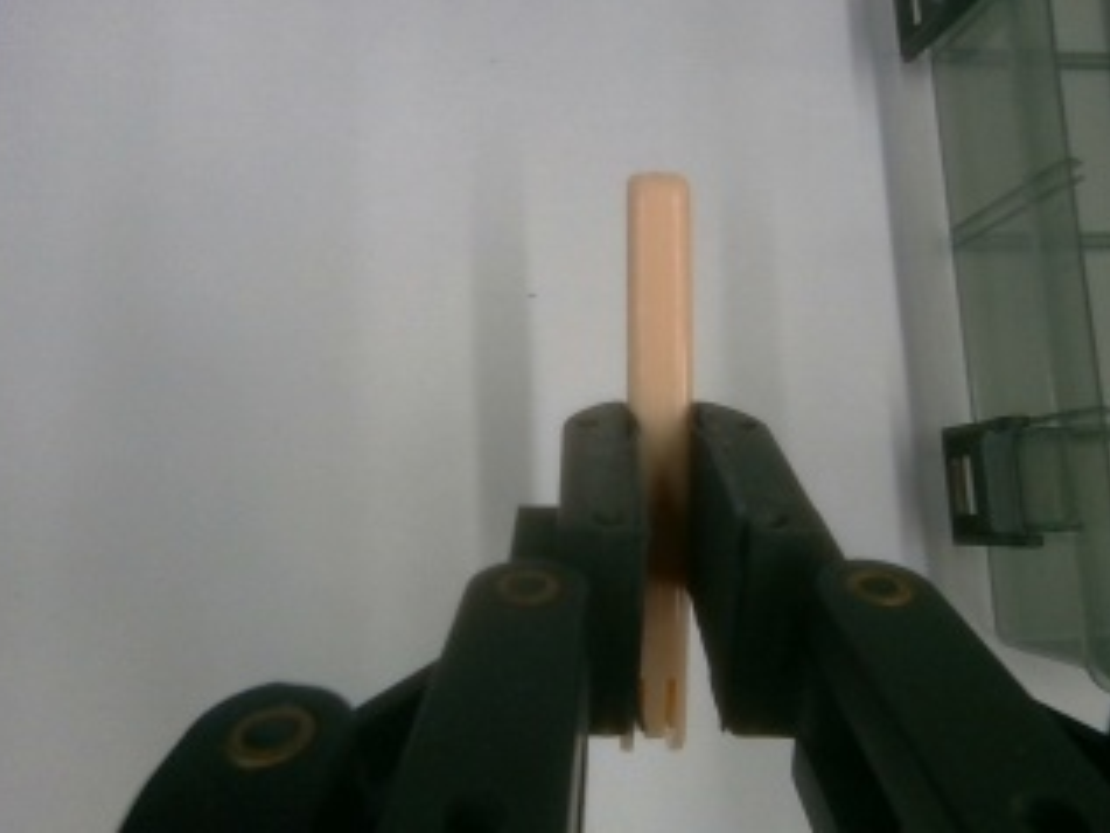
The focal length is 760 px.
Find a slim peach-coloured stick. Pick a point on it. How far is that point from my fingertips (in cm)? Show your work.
Where the fingertips would meet: at (646, 457), depth ≈ 11.2 cm
Slim peach-coloured stick: at (656, 190), depth ≈ 8.7 cm
Forward = object depth - fingertip depth = 8.7 - 11.2 = -2.5 cm
Right of the fingertips ≈ -0.1 cm
Down from the fingertips ≈ -3.2 cm
Distance = sqrt(forward^2 + right^2 + down^2) = sqrt((-2.5)^2 + (-0.1)^2 + (-3.2)^2) = 4.1 cm
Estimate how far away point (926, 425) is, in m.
0.179
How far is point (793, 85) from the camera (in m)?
0.185
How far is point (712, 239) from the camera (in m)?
0.178
